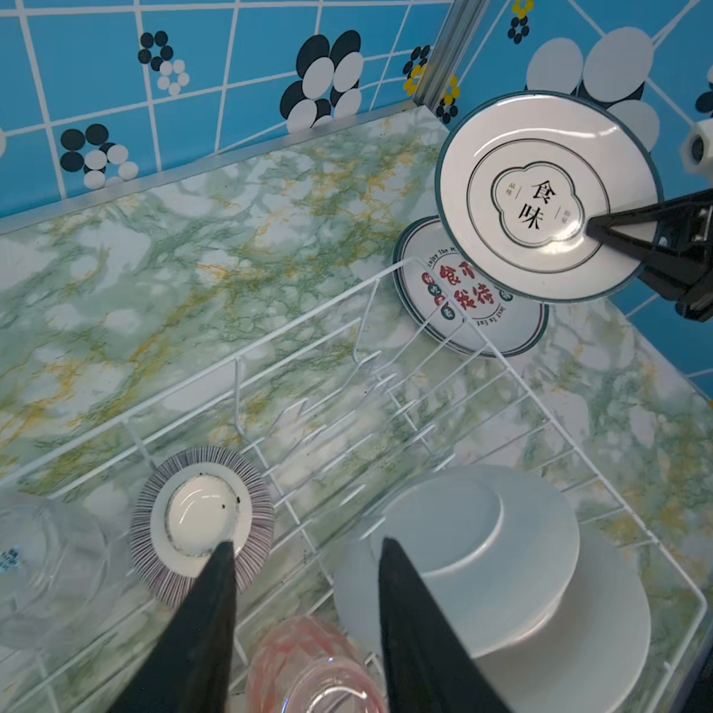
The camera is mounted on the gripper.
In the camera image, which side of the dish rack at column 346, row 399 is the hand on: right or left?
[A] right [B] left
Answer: [B] left
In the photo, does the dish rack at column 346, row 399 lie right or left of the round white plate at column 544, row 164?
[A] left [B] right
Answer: [A] left
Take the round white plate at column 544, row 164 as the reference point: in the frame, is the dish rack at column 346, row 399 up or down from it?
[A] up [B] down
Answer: [B] down
